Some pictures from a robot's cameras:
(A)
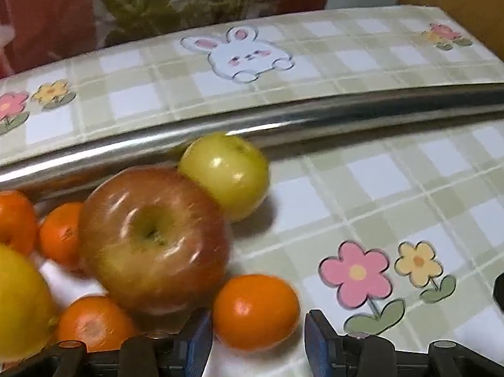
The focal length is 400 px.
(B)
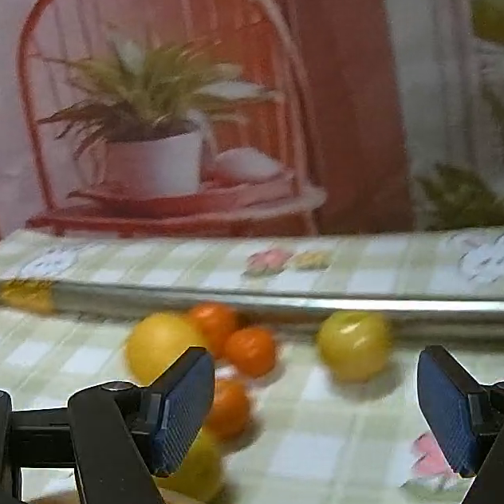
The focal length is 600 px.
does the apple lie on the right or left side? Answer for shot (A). left
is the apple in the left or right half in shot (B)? right
